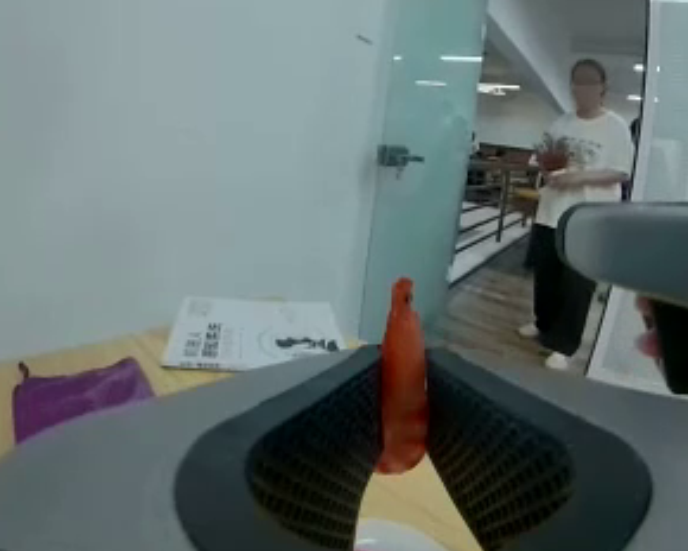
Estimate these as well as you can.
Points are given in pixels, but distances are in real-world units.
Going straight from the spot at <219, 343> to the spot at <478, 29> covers 73.7 inches.
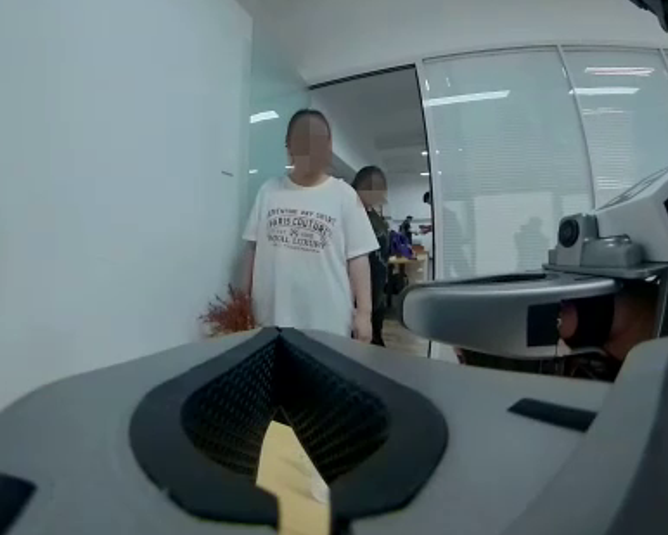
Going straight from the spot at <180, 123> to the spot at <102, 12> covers 20.2 inches.
